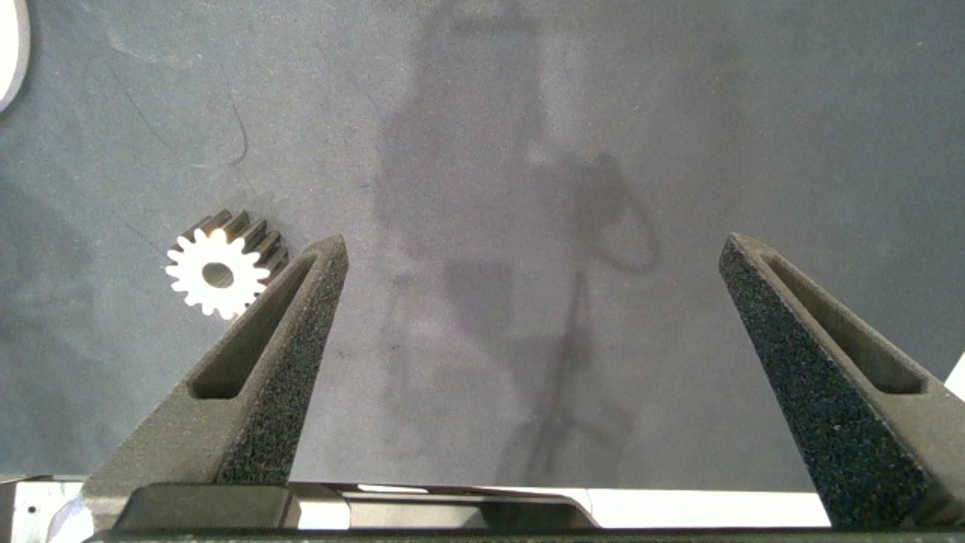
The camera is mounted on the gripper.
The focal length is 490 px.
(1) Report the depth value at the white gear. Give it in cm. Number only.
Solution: 24.0
